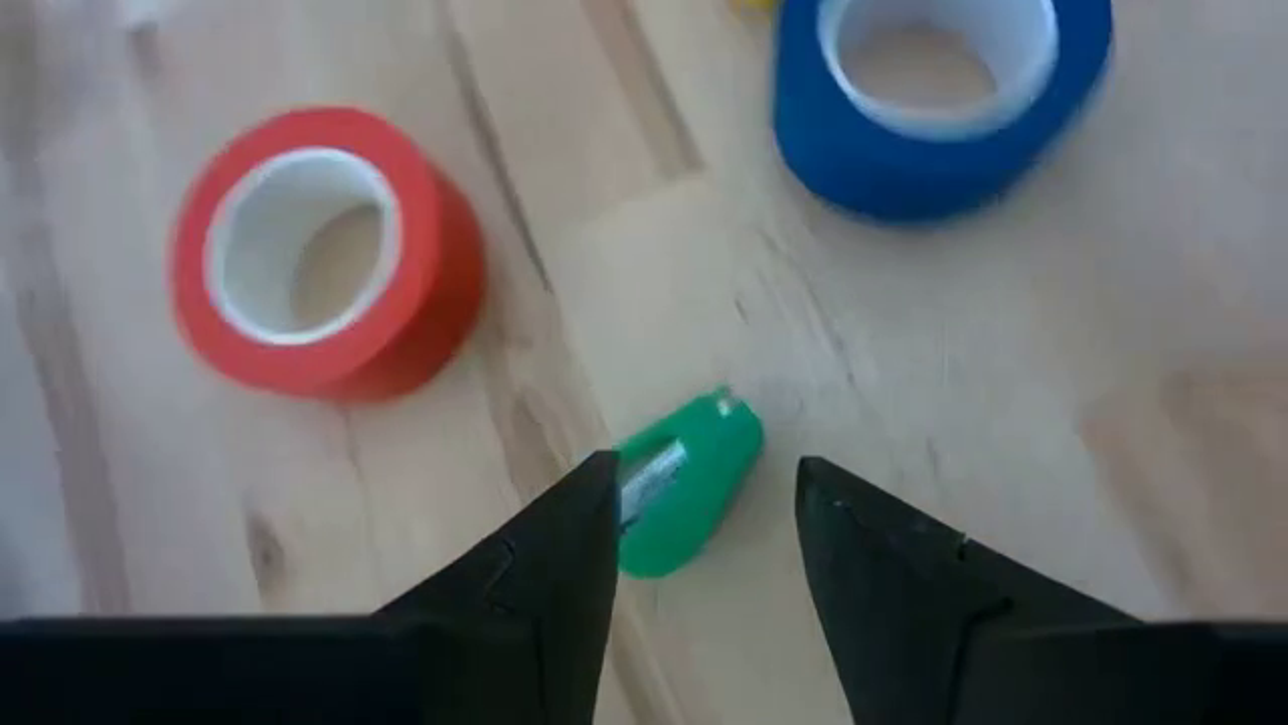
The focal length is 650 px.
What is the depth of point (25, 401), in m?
0.167
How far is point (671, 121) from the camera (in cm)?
15.4
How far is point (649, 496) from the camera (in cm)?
12.0
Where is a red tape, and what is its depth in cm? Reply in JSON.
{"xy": [323, 252], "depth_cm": 16.2}
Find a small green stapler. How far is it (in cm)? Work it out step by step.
Position in the image: (685, 484)
Opposite edges: (618, 446), (725, 510)
Span in the image = sqrt((725 - 618)**2 + (510 - 446)**2) = 125 px
Real span ~ 2.4 cm
Distance = focal length * real span / span in the image = 650 * 2.4 / 125 = 12.5 cm
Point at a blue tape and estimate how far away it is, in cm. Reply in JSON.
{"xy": [936, 91], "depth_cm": 14.6}
